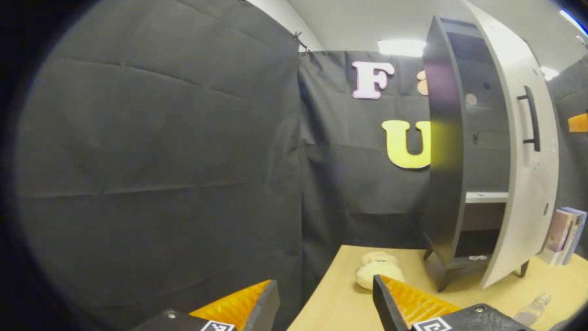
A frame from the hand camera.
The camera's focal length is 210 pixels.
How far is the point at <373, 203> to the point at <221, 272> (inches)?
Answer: 36.0 inches
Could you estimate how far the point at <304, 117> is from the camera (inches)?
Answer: 53.4 inches
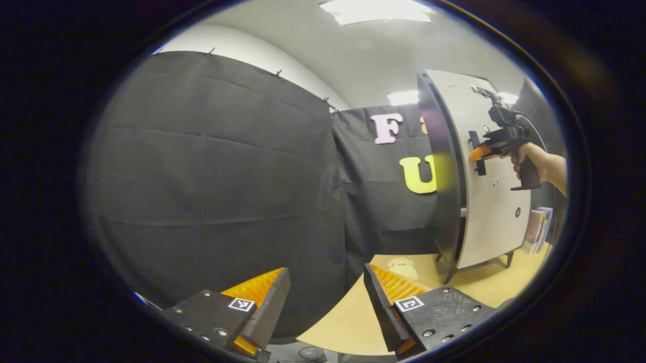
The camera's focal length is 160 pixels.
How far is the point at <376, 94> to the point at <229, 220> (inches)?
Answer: 150.9 inches
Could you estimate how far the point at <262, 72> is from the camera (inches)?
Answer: 33.8 inches
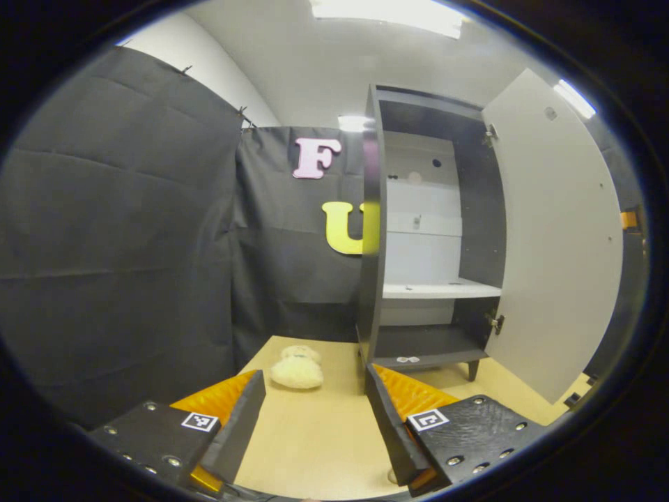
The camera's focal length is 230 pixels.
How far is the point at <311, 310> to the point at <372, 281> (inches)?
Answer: 28.6 inches
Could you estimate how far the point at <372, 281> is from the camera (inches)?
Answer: 22.0 inches
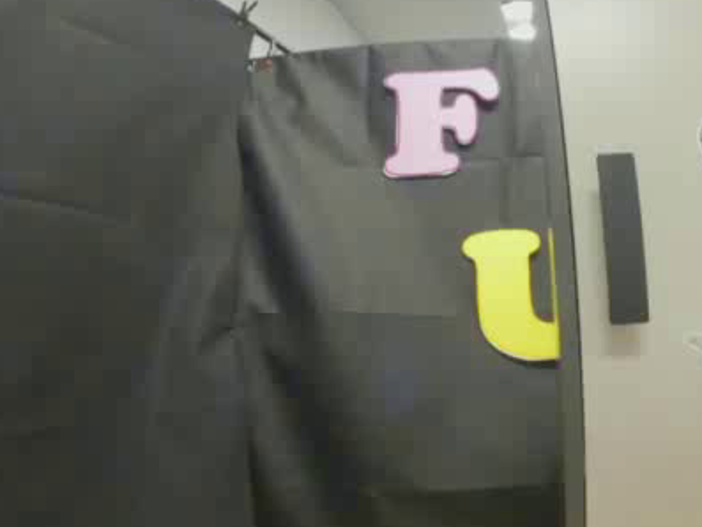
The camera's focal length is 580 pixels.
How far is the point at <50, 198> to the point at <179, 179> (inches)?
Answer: 14.6 inches
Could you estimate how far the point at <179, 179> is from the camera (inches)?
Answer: 49.6 inches
